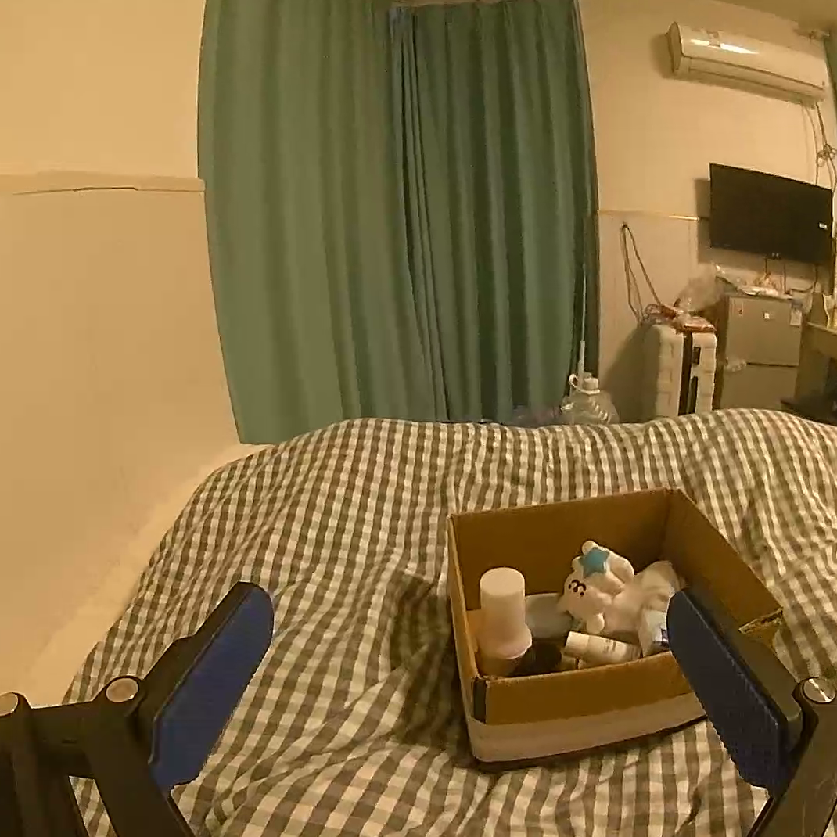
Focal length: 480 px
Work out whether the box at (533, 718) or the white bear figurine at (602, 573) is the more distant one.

the white bear figurine

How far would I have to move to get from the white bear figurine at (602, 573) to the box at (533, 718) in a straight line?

14.1 centimeters

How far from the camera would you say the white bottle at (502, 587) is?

32.5 centimeters

